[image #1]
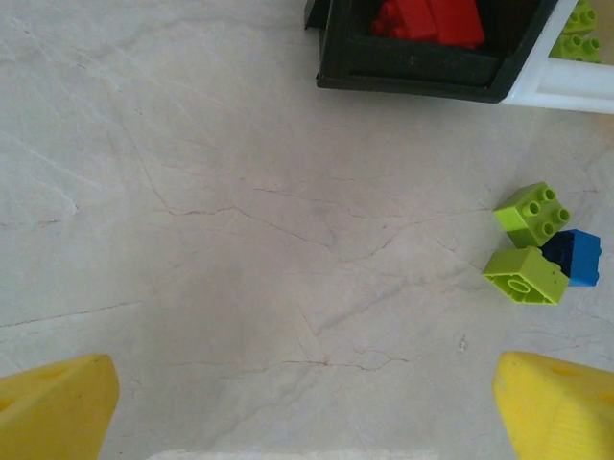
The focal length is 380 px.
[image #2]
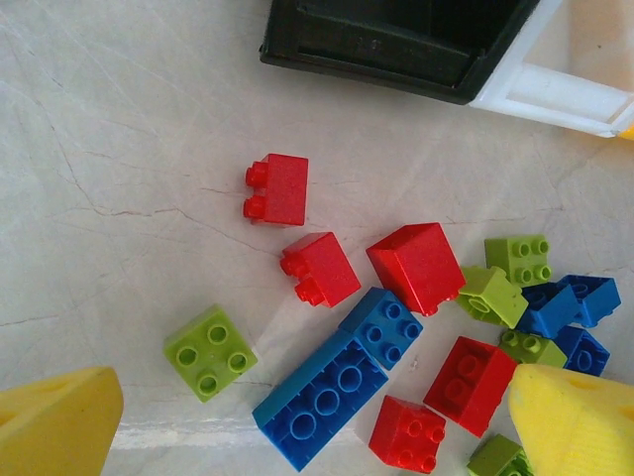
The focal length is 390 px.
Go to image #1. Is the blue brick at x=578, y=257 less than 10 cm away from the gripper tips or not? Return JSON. {"result": false}
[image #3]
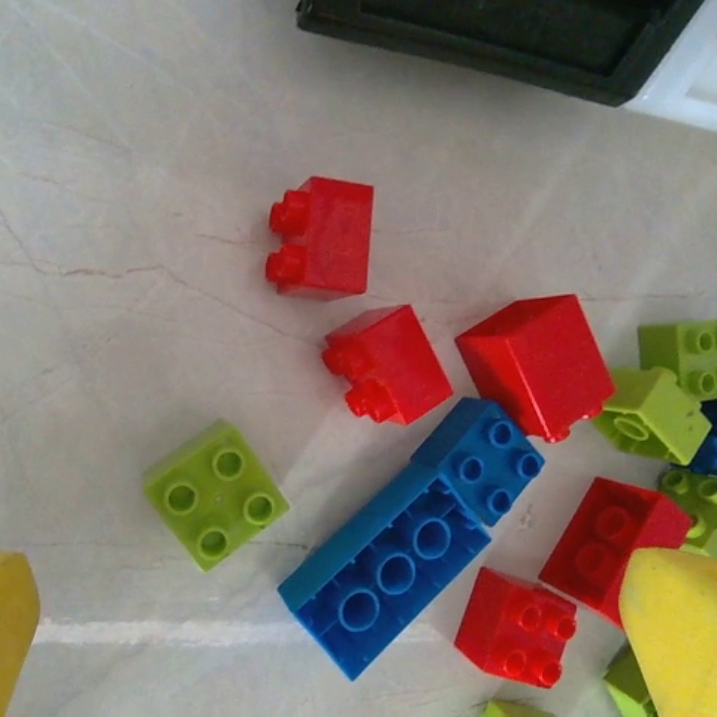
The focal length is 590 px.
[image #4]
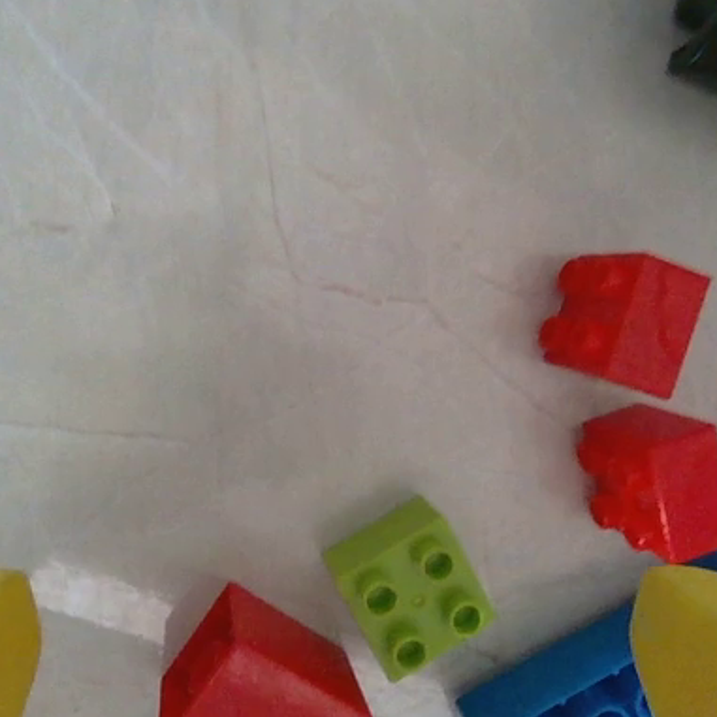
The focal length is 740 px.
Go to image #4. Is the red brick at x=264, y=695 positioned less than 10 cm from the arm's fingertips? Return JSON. {"result": true}
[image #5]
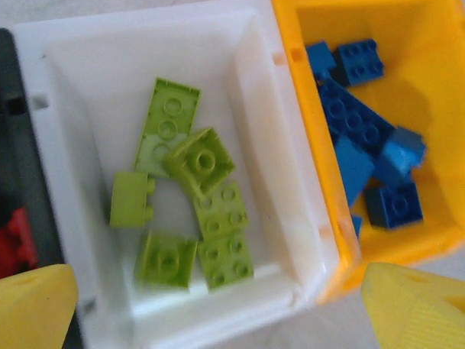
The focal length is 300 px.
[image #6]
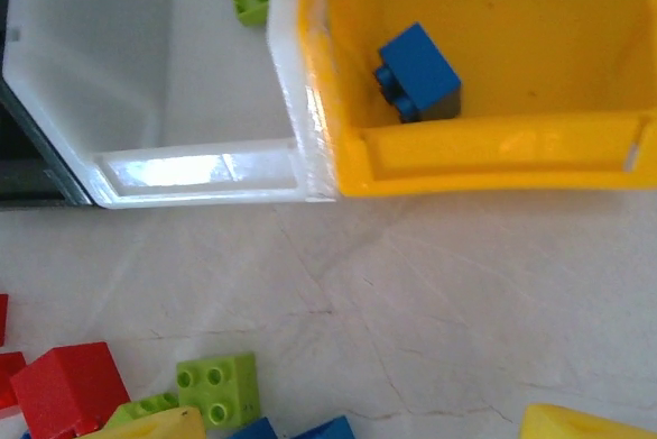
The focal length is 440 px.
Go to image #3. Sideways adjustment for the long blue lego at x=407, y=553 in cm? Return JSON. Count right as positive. {"right_cm": 2.6}
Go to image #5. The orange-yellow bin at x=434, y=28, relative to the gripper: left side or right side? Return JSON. {"result": "right"}
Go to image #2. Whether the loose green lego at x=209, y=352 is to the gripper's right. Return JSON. {"result": false}
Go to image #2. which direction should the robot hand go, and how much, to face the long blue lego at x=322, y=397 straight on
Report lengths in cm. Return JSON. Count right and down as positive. {"right_cm": 0.5, "down_cm": 8.6}
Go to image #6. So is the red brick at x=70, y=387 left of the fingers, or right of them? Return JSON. {"result": "left"}
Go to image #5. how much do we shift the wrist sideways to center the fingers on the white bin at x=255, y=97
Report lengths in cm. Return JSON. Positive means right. {"right_cm": 2.2}
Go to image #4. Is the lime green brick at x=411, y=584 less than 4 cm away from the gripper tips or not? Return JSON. {"result": false}
